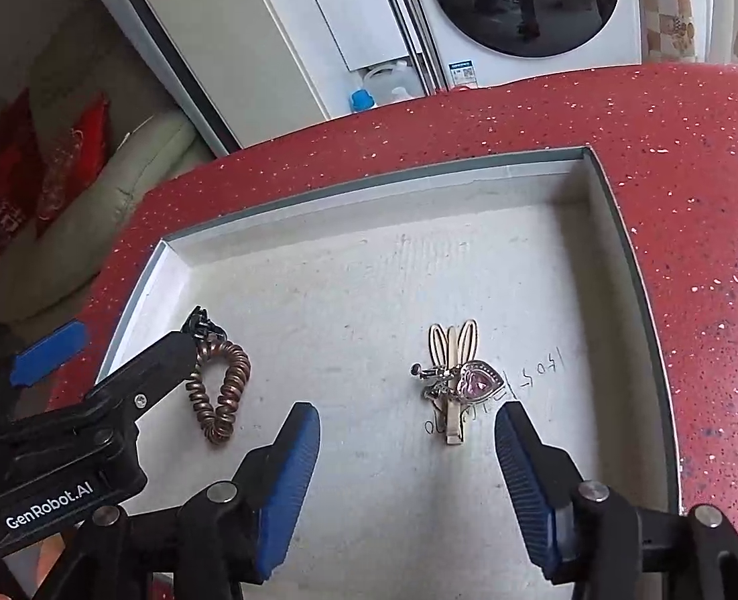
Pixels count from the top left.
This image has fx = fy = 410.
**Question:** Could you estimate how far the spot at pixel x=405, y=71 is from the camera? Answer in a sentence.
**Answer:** From the look of it, the spot at pixel x=405, y=71 is 1082 millimeters from the camera.

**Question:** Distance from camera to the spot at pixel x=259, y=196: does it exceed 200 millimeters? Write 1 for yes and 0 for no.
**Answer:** 1

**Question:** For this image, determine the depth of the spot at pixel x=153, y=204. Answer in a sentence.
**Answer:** From the look of it, the spot at pixel x=153, y=204 is 430 millimeters from the camera.

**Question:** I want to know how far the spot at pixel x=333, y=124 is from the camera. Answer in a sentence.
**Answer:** The distance from the camera to the spot at pixel x=333, y=124 is 356 millimeters.

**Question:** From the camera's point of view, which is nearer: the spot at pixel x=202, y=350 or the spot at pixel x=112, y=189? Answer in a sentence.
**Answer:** Of the spot at pixel x=202, y=350 and the spot at pixel x=112, y=189, nearest the camera position is the spot at pixel x=202, y=350.

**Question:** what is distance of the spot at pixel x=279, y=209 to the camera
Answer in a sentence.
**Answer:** From where the picture was taken, the spot at pixel x=279, y=209 is about 243 millimeters away.

